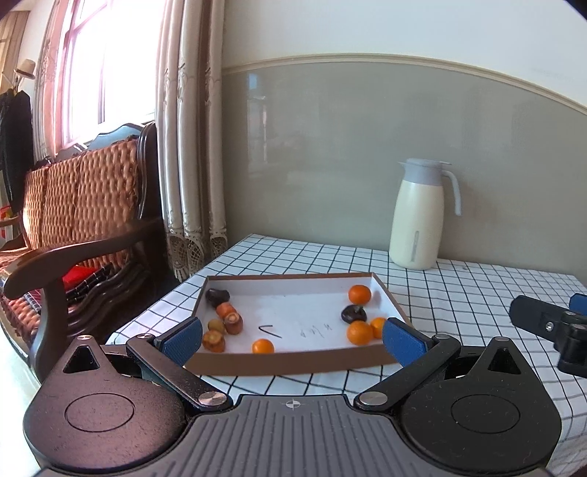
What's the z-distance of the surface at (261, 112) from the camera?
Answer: 74.9 cm
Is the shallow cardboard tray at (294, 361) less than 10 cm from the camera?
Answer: no
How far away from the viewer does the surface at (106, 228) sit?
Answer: 85.0 cm
